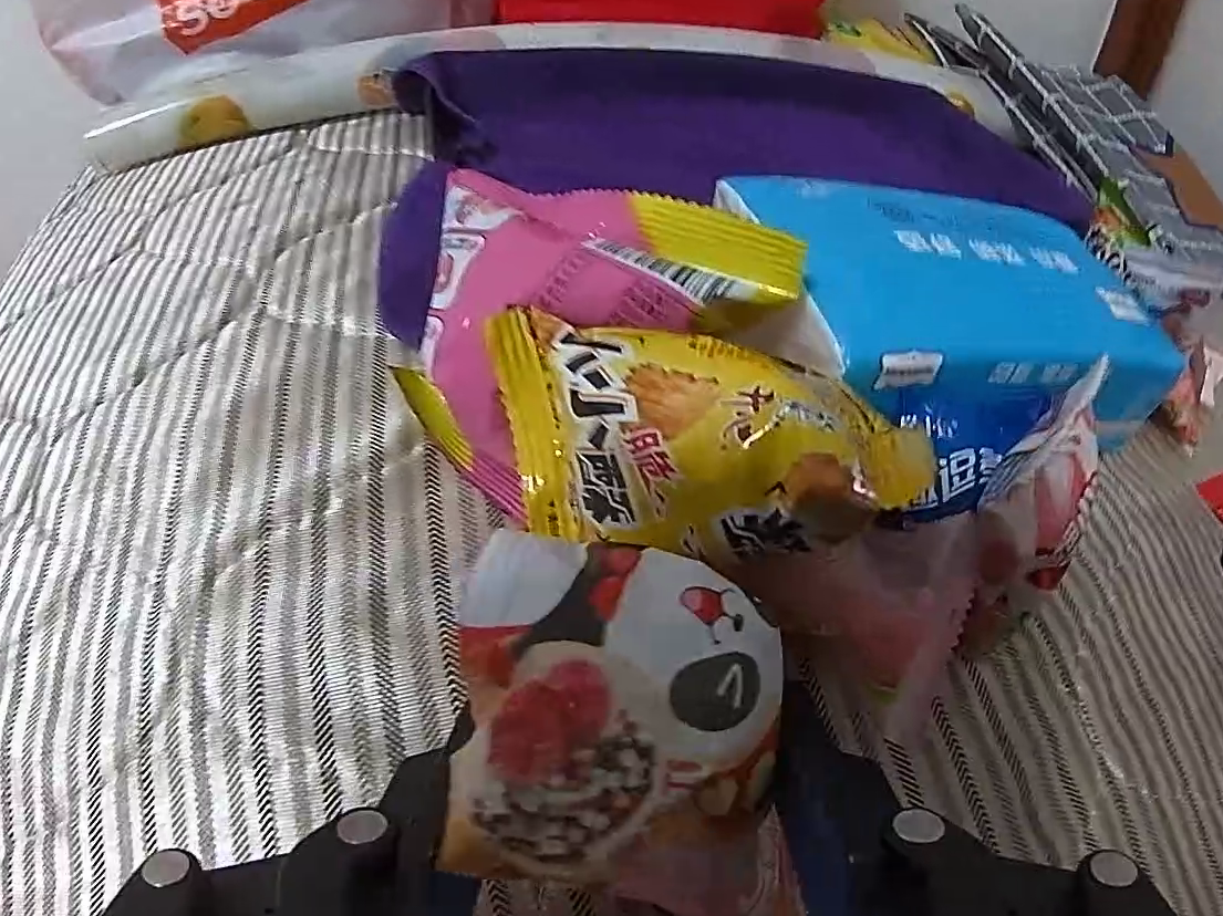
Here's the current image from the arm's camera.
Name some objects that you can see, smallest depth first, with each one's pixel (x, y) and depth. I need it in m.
- yellow snack bag: [710, 448]; 0.103 m
- pink snack bag: [583, 258]; 0.140 m
- blue tissue pack: [964, 321]; 0.153 m
- purple cloth: [676, 124]; 0.323 m

